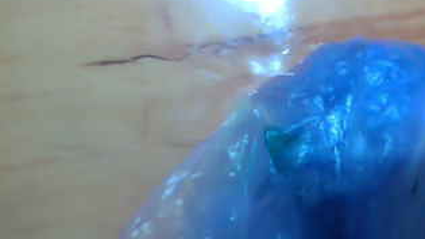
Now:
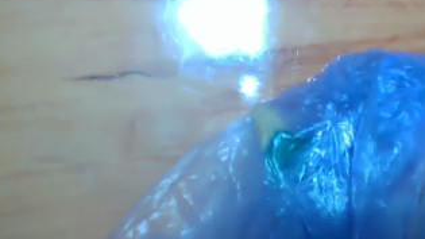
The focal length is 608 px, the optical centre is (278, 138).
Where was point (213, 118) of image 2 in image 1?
[230, 101]
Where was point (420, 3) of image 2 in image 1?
out of view
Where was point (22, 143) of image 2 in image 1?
[36, 131]
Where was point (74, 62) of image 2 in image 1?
[85, 47]
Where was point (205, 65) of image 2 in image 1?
[221, 46]
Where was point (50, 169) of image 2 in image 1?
[66, 157]
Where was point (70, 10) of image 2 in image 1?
out of view
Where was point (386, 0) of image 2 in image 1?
out of view
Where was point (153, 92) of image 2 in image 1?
[166, 76]
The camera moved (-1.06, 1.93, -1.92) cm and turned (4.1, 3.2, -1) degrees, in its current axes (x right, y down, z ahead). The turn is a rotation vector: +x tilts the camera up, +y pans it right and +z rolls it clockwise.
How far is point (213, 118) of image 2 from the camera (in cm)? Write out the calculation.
Match in image 1: (230, 101)
Lens distortion: small
Without the rotation = (230, 101) rotated by (-4.1, -3.2, 1) degrees = (196, 143)
Shift in y = 143 - 118 = 25 px
Pixels from centre = 143 - 138 = 5 px
Depth = (focal length * move down - pixels from centre * move ahead) / shift = (608 * 1.93 - 5 * (-1.92)) / 25 = (1173.44 - (-9.6)) / 25 = 1183.04 / 25 = 47.3 cm
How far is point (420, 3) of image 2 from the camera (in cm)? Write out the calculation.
Match in image 1: out of view, so can't triangulate
Depth by eye: about 47.1 cm
